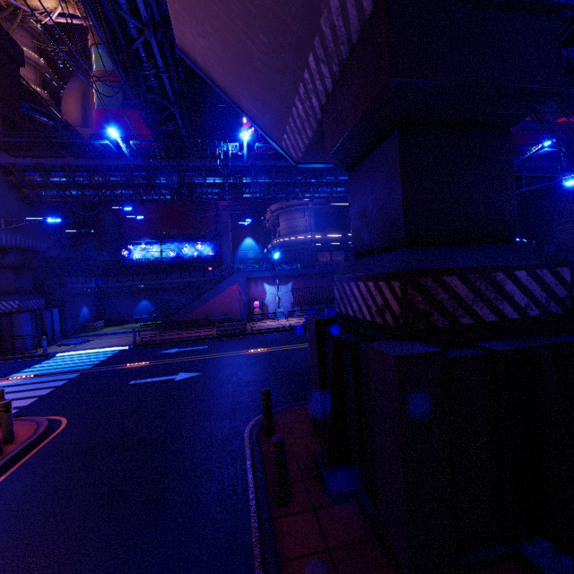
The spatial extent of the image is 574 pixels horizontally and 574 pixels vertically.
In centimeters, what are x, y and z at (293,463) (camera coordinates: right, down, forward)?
(13, 351, 571)

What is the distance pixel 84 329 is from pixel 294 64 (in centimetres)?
2931

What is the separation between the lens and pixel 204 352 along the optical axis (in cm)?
1650

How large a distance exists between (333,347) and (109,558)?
454cm

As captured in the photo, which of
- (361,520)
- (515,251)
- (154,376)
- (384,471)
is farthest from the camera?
(154,376)

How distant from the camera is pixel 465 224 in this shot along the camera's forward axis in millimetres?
4688

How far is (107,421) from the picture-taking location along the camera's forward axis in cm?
856

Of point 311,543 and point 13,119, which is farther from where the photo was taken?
point 13,119

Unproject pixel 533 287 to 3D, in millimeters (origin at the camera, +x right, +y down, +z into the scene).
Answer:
(3733, 7, 4352)

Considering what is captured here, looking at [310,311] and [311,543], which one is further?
[310,311]

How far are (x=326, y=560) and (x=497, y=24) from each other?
7.80 m

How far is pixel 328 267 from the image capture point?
28.5 m

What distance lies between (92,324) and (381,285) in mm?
29857

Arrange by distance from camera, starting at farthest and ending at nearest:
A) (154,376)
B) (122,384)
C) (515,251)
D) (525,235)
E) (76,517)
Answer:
(525,235)
(154,376)
(122,384)
(76,517)
(515,251)

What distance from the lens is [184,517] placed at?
481 cm

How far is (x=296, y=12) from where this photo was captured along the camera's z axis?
5.00 m

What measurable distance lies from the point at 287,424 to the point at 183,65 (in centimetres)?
2352

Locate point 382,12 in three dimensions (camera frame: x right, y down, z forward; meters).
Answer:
(1.30, -3.75, 3.91)

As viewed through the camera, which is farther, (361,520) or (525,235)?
(525,235)

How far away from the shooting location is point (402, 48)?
3914 mm

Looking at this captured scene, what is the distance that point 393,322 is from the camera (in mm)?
4227

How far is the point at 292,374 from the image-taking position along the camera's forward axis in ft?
38.3

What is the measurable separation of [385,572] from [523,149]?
95.3 feet
